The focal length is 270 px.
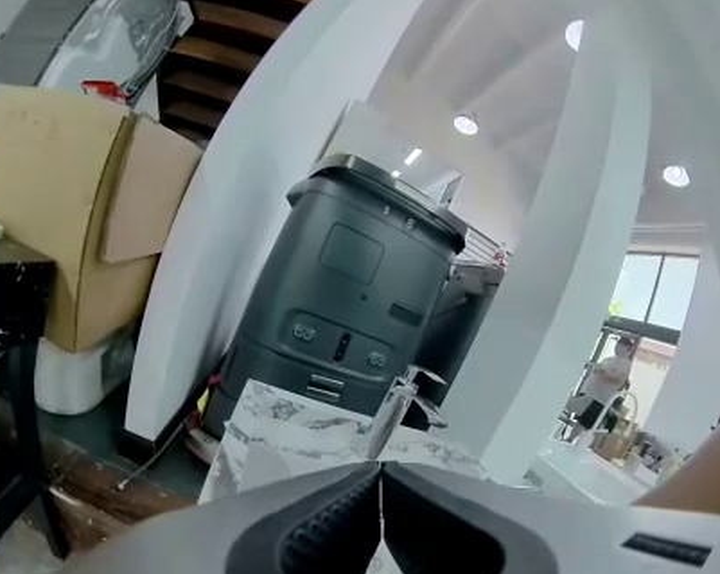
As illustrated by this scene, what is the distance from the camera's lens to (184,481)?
22.89 inches

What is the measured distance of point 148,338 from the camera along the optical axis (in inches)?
22.66

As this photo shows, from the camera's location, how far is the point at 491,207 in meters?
5.260

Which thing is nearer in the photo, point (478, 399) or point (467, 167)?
point (478, 399)

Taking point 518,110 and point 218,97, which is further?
point 518,110

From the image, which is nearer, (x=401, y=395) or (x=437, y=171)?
(x=401, y=395)

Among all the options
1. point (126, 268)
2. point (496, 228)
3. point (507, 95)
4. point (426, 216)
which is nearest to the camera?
point (126, 268)

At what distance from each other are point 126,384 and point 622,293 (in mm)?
7520

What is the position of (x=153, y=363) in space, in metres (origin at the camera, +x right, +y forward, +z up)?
(-0.524, 0.580, -0.175)

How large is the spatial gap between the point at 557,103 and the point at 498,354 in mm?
5665

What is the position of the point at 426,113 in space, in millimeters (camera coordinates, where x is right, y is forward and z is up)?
(1214, 4794, 3358)

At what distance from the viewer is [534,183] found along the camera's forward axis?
5089 mm

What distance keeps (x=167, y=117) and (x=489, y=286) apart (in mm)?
2710

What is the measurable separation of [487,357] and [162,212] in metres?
0.862

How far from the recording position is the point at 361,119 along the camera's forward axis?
1.767 meters

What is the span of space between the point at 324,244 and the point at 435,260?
0.342m

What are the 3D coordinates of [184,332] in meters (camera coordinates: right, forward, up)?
(-0.465, 0.645, -0.108)

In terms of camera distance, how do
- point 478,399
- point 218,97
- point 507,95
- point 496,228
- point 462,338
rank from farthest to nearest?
point 496,228 → point 507,95 → point 218,97 → point 462,338 → point 478,399

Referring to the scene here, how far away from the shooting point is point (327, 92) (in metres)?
1.023

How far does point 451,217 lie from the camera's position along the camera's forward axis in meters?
0.755

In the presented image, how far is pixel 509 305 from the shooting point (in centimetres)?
68.1

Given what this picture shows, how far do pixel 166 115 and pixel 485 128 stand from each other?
532.2 cm

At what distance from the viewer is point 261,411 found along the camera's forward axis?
392 mm
